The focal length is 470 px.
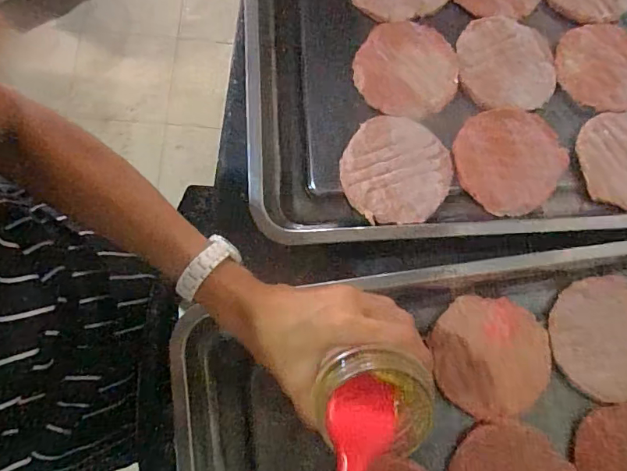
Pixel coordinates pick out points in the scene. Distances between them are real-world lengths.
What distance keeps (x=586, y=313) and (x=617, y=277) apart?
5.0 centimetres

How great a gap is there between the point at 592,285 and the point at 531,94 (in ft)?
0.688

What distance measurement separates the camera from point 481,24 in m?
0.524

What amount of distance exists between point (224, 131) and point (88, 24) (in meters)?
1.233

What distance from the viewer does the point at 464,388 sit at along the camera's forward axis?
0.425 m

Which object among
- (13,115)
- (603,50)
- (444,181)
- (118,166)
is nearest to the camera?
(13,115)

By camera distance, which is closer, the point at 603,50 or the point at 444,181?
the point at 444,181

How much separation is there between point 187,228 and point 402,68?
29.9 centimetres

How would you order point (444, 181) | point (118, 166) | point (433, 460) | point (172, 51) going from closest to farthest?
point (118, 166) → point (433, 460) → point (444, 181) → point (172, 51)

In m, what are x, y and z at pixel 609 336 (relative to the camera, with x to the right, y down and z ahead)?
(0.280, 0.095, 0.445)

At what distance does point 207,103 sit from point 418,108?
3.565 feet

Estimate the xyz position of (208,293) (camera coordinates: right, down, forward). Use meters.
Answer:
(-0.073, 0.041, 0.329)

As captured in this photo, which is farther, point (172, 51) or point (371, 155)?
point (172, 51)

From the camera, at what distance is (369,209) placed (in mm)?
464

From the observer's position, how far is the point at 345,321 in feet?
1.035

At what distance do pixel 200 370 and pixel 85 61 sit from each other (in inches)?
51.81

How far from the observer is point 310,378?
32.4cm

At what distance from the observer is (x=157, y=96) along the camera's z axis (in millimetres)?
1429

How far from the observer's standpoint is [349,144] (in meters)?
0.483

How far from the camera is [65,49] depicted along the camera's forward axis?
140.3 cm

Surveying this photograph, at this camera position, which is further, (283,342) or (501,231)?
(501,231)

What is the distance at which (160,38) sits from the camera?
1481mm

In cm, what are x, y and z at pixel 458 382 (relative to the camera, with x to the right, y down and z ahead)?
(13.1, 13.3, 42.5)
